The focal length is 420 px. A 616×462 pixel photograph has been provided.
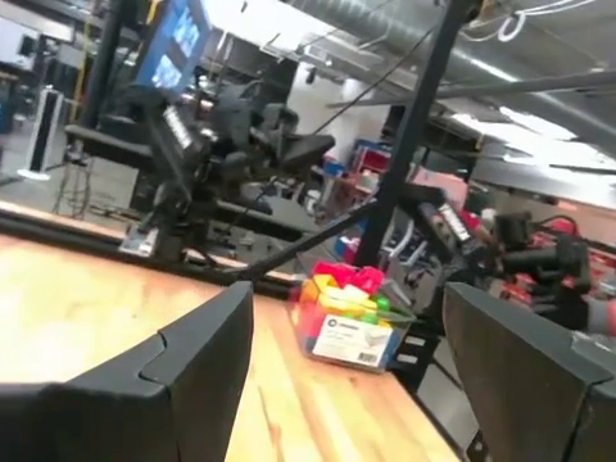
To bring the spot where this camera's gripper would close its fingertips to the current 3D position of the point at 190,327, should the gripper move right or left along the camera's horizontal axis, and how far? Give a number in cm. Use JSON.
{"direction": "left", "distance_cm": 3.3}

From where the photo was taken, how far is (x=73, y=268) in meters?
0.625

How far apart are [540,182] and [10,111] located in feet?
17.812

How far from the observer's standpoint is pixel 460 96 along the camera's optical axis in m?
4.162

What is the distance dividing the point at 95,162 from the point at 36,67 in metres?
3.597

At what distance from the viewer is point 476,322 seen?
0.290ft

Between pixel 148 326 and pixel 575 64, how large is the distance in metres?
4.148

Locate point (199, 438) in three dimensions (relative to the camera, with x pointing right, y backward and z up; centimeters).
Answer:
(-1.8, -6.9, -3.5)

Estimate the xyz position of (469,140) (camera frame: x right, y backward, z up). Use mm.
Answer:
(1793, -4612, 1007)

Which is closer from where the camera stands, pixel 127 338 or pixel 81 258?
pixel 127 338

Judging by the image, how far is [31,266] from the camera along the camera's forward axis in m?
0.588

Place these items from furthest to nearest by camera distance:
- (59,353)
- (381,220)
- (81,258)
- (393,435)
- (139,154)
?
1. (139,154)
2. (381,220)
3. (81,258)
4. (393,435)
5. (59,353)

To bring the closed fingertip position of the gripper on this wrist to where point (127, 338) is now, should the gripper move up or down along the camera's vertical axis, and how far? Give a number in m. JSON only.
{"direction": "down", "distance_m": 0.107}

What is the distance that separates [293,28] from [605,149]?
3412mm

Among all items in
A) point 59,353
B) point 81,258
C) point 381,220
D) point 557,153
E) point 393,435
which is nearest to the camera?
point 59,353

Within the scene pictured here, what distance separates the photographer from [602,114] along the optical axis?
385.1 cm

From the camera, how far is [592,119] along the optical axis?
3.869 metres

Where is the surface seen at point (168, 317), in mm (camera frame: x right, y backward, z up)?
(-194, -577, -121)

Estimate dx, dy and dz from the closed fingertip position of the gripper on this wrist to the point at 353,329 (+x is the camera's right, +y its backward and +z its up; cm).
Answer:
(5.4, -48.0, -11.9)

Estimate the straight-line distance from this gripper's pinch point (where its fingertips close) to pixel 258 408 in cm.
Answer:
38.2

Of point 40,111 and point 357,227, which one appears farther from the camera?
point 40,111

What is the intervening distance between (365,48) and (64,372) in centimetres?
468.8

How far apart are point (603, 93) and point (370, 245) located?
4.045 meters

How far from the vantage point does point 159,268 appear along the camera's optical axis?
2.400 feet

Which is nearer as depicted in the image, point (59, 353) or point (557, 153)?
point (59, 353)

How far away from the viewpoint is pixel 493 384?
3.27 inches

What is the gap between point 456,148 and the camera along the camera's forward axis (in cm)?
461.4
